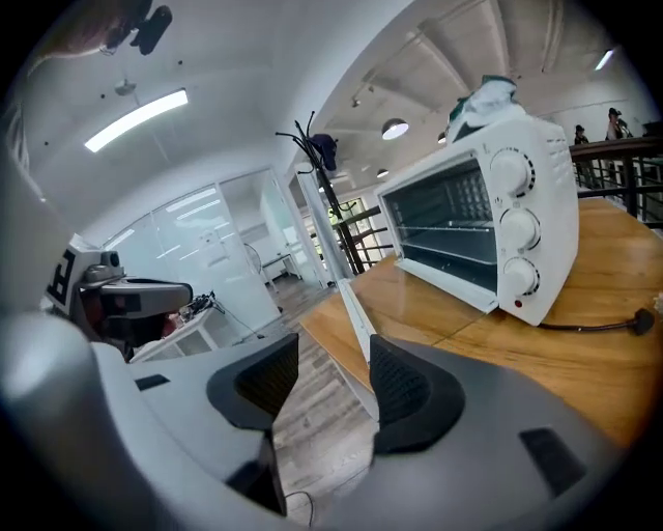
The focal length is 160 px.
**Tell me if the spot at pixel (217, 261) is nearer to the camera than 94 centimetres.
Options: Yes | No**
No

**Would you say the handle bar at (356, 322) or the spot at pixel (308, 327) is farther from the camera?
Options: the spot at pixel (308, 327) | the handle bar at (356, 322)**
the spot at pixel (308, 327)

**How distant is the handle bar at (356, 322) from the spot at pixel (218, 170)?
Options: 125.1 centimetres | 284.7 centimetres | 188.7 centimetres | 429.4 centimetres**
284.7 centimetres

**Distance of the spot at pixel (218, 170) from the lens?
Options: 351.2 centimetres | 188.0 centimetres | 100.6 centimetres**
188.0 centimetres

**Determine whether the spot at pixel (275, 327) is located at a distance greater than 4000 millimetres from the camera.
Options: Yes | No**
No

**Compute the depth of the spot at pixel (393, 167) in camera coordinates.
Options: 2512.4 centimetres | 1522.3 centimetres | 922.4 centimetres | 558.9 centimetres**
558.9 centimetres

